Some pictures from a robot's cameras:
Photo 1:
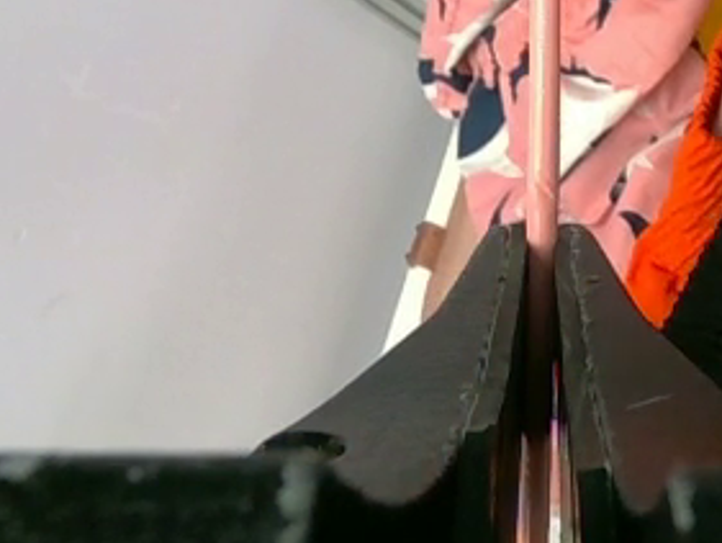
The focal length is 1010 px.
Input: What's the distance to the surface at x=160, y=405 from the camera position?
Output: Roughly 35.6 inches.
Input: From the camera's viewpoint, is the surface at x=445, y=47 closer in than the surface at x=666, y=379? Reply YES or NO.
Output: NO.
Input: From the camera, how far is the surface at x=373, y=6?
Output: Roughly 39.0 inches.
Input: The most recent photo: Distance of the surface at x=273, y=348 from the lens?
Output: Roughly 38.0 inches.
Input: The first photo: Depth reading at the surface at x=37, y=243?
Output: Roughly 33.4 inches.
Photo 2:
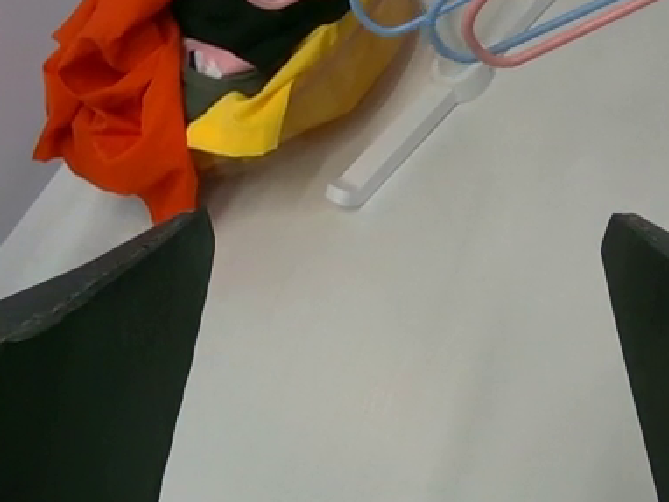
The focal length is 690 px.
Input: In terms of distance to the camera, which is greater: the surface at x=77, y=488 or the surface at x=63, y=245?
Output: The surface at x=63, y=245.
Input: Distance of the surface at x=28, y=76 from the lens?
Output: Roughly 36.7 inches.
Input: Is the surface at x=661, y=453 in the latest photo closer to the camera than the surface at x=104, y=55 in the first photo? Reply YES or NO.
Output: YES.
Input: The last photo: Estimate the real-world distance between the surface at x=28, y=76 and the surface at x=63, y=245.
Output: Roughly 10.2 inches.
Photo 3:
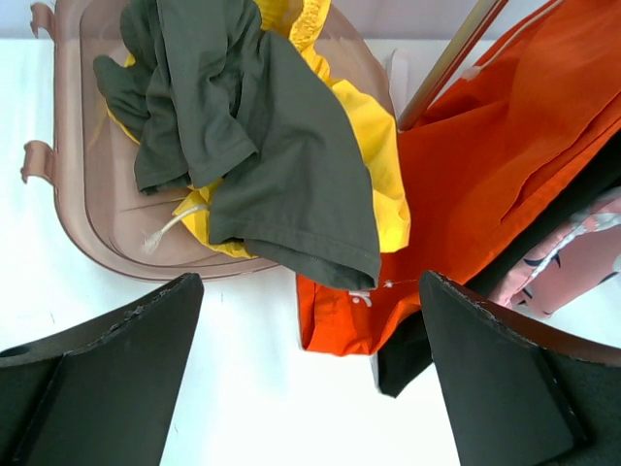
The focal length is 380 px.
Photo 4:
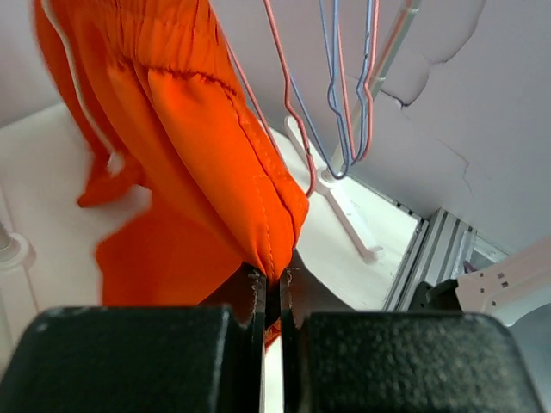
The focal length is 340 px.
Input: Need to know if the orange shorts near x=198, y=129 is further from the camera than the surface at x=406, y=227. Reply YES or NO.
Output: NO.
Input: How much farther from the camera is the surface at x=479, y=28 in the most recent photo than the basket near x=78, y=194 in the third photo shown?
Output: 7.0 inches.
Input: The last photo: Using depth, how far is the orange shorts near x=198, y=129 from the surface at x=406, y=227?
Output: Roughly 24.9 inches.
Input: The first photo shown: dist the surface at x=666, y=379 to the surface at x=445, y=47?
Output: Roughly 23.6 inches.
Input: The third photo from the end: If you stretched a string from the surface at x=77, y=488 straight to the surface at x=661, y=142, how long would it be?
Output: Roughly 18.3 inches.
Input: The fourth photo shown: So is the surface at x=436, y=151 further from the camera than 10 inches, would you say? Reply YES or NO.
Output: YES.
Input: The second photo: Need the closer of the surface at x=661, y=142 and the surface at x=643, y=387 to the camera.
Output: The surface at x=643, y=387.
